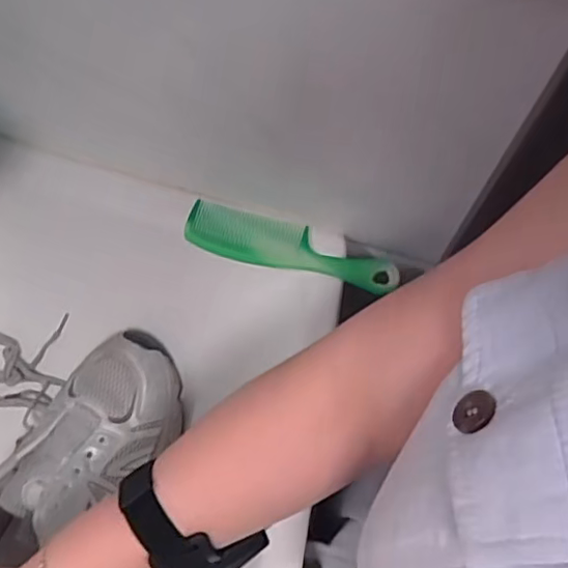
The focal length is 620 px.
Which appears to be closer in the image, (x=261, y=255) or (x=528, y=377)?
(x=528, y=377)

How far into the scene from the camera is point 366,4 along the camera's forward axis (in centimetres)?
33.0

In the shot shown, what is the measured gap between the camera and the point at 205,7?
14.33 inches

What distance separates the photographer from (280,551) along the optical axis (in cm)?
45.6

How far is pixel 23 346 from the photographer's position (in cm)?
62.3

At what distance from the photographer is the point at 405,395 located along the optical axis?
309 millimetres

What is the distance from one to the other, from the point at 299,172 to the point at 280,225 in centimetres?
5.6

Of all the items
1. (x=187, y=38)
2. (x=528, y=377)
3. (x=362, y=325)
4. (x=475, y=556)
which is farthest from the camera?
(x=187, y=38)

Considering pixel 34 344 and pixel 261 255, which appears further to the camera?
pixel 34 344

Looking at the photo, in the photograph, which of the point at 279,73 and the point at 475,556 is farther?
the point at 279,73

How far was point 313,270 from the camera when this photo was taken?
53.5cm

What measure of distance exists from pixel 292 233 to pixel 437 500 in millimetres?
354

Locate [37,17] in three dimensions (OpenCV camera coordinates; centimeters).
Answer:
(-17.1, -18.6, 42.0)

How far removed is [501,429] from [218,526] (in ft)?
0.676

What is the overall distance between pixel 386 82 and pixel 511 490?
11.55 inches

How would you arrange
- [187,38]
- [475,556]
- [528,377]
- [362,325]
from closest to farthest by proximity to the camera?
1. [475,556]
2. [528,377]
3. [362,325]
4. [187,38]

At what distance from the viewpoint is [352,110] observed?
443 mm

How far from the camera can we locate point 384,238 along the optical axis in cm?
55.2

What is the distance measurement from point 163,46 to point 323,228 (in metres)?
0.220

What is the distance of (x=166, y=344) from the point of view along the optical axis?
1.994 ft

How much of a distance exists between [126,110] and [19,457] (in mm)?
296

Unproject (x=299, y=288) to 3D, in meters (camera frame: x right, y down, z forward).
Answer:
(0.013, 0.004, 0.545)

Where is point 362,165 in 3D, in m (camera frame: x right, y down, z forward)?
(0.064, -0.097, 0.495)
